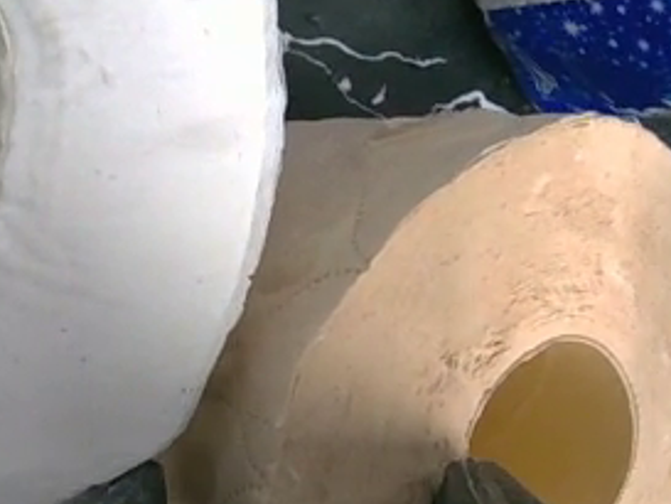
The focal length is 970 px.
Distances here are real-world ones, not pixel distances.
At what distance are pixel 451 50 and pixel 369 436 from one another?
0.529 ft

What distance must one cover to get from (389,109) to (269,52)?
0.14 metres

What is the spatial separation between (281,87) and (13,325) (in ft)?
0.15

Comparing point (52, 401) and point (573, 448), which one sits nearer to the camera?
point (52, 401)

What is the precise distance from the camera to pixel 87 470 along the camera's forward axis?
0.12m

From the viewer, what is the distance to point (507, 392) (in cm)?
15.2

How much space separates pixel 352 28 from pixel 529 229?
0.13 meters

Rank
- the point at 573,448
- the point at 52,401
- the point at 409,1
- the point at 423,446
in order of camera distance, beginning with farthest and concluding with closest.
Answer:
the point at 409,1
the point at 573,448
the point at 423,446
the point at 52,401

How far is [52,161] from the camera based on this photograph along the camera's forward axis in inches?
4.54

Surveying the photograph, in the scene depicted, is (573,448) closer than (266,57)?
No

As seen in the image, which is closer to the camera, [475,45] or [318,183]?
[318,183]

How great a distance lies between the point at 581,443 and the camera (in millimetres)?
159

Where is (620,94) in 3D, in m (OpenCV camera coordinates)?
(0.073, -0.040, 0.251)

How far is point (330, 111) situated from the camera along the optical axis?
25.3 centimetres

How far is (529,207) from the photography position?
0.460 feet

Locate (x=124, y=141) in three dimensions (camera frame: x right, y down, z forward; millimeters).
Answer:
(-26, -13, 120)

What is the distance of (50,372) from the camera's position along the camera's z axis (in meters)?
0.12

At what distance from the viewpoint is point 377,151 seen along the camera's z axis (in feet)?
0.49

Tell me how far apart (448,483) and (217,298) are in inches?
1.58

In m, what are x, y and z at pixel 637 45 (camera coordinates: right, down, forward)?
(0.070, -0.048, 0.230)

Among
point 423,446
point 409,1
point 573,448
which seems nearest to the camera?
point 423,446

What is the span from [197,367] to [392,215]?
0.03 metres

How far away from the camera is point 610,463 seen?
0.518 ft
